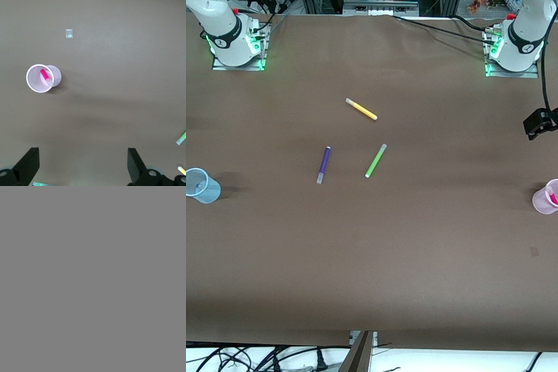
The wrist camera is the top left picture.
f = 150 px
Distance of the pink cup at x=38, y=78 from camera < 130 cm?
yes
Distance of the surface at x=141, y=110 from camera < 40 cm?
no
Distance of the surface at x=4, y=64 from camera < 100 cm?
yes
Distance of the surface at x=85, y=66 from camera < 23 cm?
no
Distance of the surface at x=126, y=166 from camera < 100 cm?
yes
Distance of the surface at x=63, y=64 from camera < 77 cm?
yes
